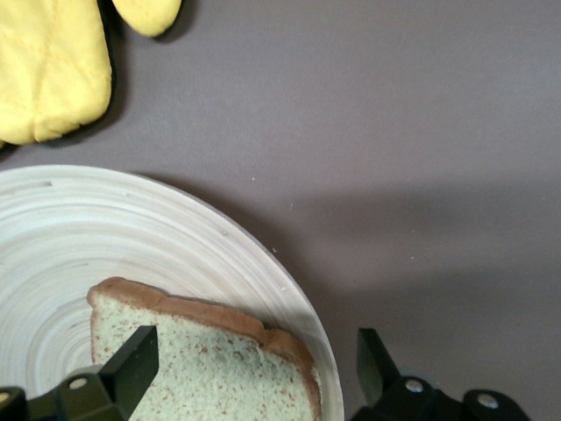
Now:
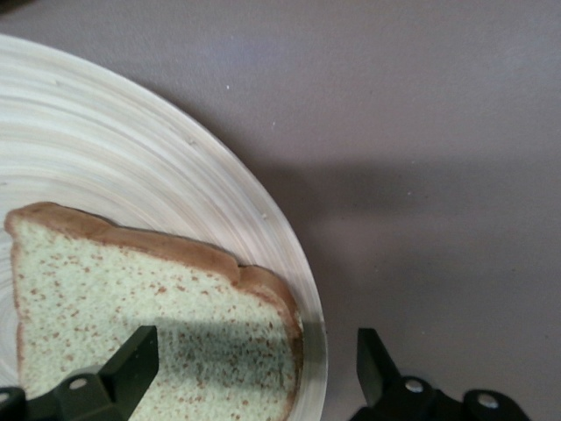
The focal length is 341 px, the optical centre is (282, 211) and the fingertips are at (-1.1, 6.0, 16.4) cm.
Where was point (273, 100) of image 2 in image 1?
[291, 186]
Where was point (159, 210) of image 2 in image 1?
[201, 282]
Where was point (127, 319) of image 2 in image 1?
[177, 373]
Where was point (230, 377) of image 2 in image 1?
out of view
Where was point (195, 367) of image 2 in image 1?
[231, 414]
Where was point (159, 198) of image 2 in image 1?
[200, 273]
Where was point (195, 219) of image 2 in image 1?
[230, 290]
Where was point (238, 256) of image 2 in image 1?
[265, 320]
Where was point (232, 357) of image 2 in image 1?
[262, 406]
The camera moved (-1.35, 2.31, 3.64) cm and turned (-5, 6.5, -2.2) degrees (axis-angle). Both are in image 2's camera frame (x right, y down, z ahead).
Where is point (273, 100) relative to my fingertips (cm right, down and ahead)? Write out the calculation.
In image 1: (291, 186)
Lens distortion: small
With the camera's turn undone = (291, 186) rotated by (5, -6.5, 2.2) degrees = (254, 155)
Disparity in y = 155 - 100 = 55 px
Pixels from centre = 155 - 211 = -56 px
Depth = (focal length × move down - pixels from centre × move ahead) / disparity = (341 × 2.31 - (-56) × 3.64) / 55 = (787.71 - (-203.84)) / 55 = 991.55 / 55 = 18.0 cm
Right of the camera = (x - centre x) × depth / focal length = (273 - 282) × 18.0 / 341 = -0.5 cm
Down from the camera = (y - centre y) × depth / focal length = (100 - 211) × 18.0 / 341 = -5.9 cm
From the fingertips = (right, down, depth) - fingertips = (-0.5, -5.9, 18.0) - (-1.1, 6.0, 16.4) = (0.6, -11.9, 1.6) cm
If I closed now, would that point be between the fingertips? no
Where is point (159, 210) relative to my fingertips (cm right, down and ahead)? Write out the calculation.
In image 1: (201, 282)
Lens distortion: small
With the camera's turn undone = (201, 282) rotated by (5, -6.5, 2.2) degrees = (158, 249)
Disparity in y = 249 - 210 = 39 px
Pixels from centre = 249 - 211 = 38 px
Depth = (focal length × move down - pixels from centre × move ahead) / disparity = (341 × 2.31 - 38 × 3.64) / 39 = (787.71 - 138.32) / 39 = 649.39 / 39 = 16.7 cm
Right of the camera = (x - centre x) × depth / focal length = (159 - 282) × 16.7 / 341 = -6.0 cm
Down from the camera = (y - centre y) × depth / focal length = (210 - 211) × 16.7 / 341 = 0.0 cm
From the fingertips = (right, down, depth) - fingertips = (-6.0, 0.0, 16.7) - (-1.1, 6.0, 16.4) = (-4.9, -6.0, 0.3) cm
If I closed now, would that point be between the fingertips? no
